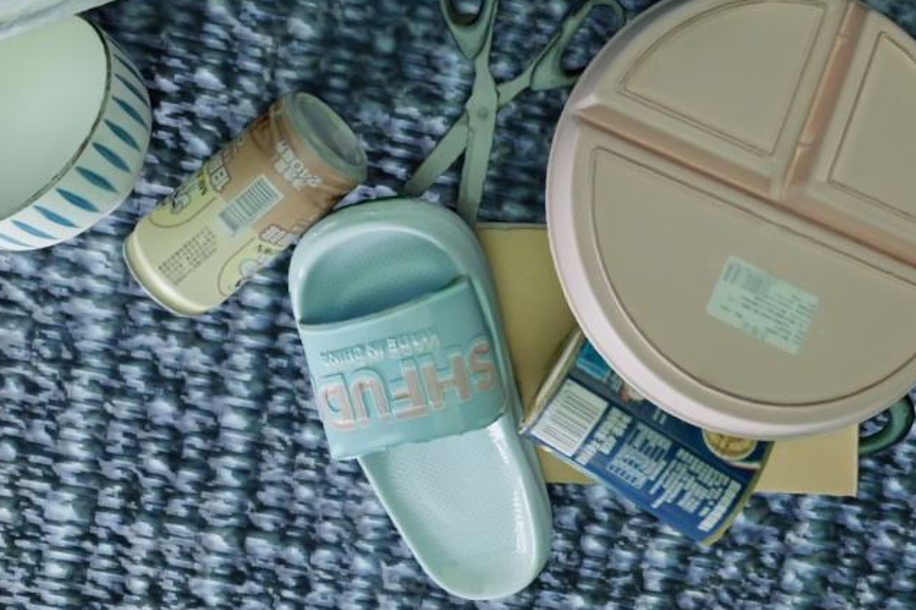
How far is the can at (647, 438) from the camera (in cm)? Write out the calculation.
Opposite edges: (545, 381), (748, 499)
Real size ≈ 11.7 cm
Size in the image = √((748 - 545)² + (499 - 381)²) = 235 px
Focal length ≈ 1320 px
Distance from the camera = focal length · real size / size in the image = 1320 · 11.7 / 235 = 65.7 cm
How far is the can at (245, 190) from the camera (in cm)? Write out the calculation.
Opposite edges: (148, 294), (344, 121)
Real size ≈ 13.0 cm
Size in the image = √((344 - 148)² + (294 - 121)²) = 261 px
Distance from the camera = focal length · real size / size in the image = 1320 · 13.0 / 261 = 65.7 cm
